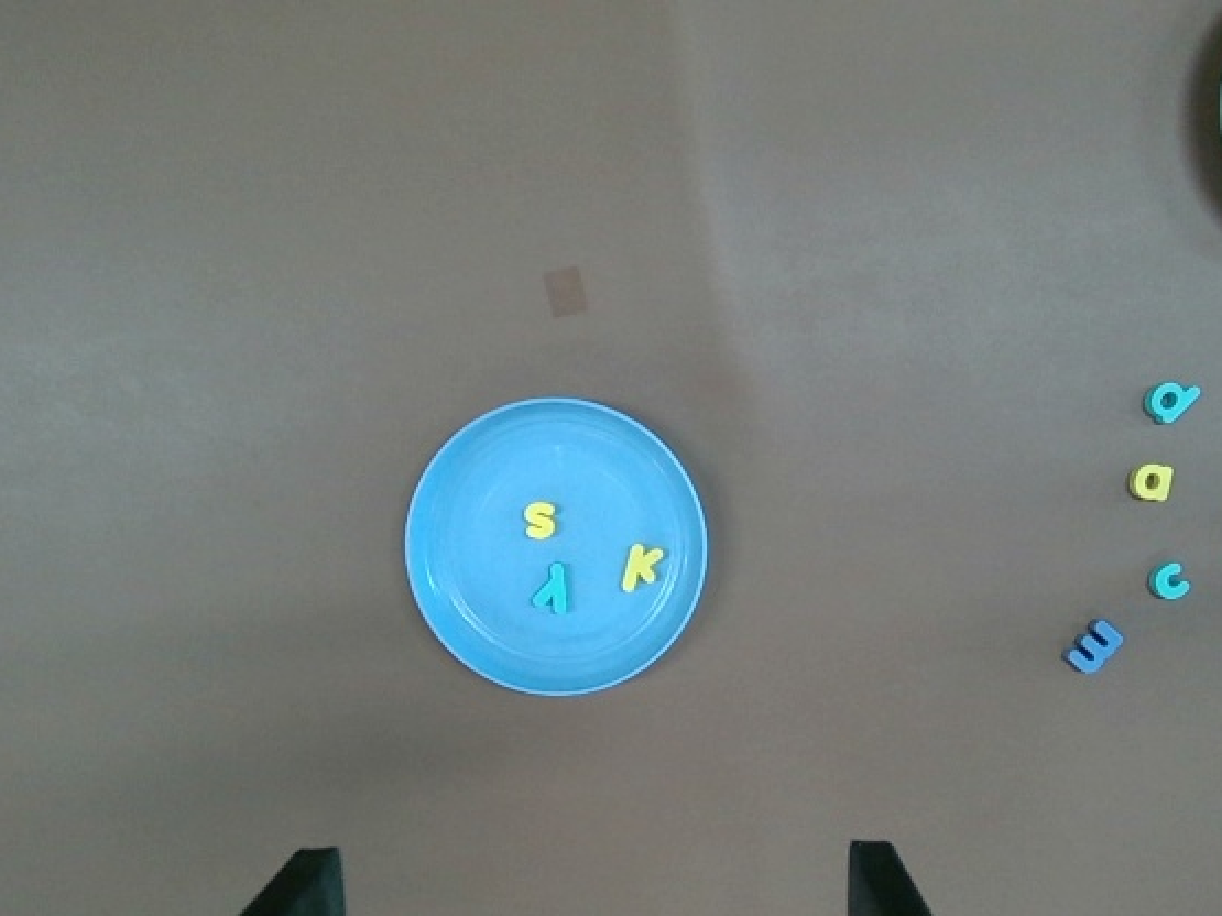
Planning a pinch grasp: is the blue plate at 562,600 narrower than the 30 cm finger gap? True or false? True
